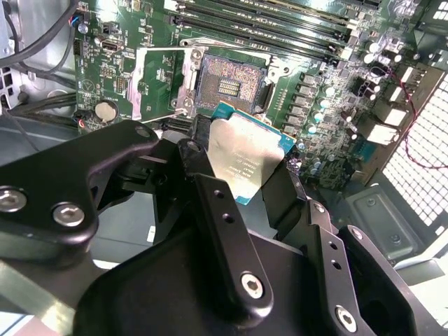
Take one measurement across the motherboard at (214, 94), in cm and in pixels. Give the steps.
True size ≈ 31.8 cm
Edges: (77, 94), (421, 94)
Size in pixels = 421 - 77 = 344 px
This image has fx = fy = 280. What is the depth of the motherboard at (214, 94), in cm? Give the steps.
Distance from the camera = focal length · true size / size in pixels = 280 · 31.8 / 344 = 25.9 cm
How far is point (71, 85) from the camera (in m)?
0.275
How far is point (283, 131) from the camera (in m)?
0.287
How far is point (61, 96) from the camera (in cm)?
28.0
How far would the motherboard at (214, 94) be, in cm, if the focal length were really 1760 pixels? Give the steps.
Distance from the camera = focal length · true size / size in pixels = 1760 · 31.8 / 344 = 162.7 cm
